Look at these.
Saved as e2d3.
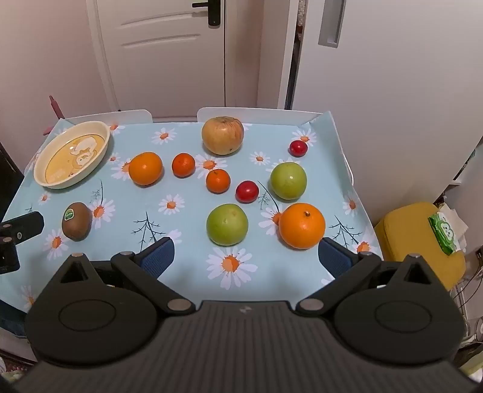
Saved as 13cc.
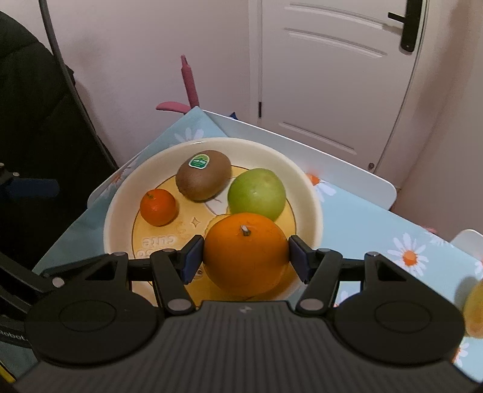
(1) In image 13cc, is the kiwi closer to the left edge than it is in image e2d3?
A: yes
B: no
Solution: B
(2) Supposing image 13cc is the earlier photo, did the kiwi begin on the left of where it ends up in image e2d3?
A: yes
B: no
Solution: B
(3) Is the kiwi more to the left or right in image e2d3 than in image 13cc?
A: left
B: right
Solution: A
